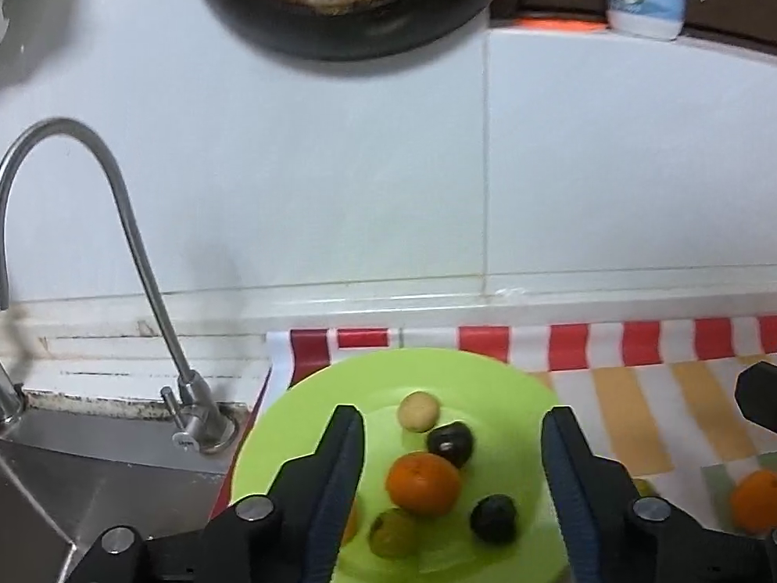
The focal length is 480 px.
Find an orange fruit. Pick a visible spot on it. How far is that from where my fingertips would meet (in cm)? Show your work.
Where the fingertips would meet: pixel (451, 421), depth ≈ 13.1 cm
Orange fruit: pixel (420, 483), depth ≈ 24.0 cm
Forward = object depth - fingertip depth = 24.0 - 13.1 = 10.9 cm
Right of the fingertips ≈ -1.6 cm
Down from the fingertips ≈ 6.4 cm
Distance = √(forward² + right² + down²) = √(10.9² + (-1.6)² + 6.4²) = 12.7 cm
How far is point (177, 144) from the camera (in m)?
0.300
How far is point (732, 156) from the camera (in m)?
0.325
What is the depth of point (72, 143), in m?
0.286
